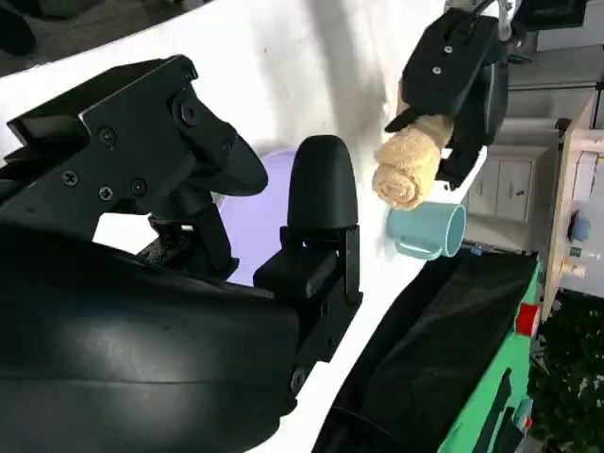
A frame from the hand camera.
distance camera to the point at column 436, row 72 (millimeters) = 284
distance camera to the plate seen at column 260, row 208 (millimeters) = 341
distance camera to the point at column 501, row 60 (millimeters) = 303
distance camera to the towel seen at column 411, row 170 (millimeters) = 321
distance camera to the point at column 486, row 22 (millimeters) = 284
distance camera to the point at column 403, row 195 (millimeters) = 339
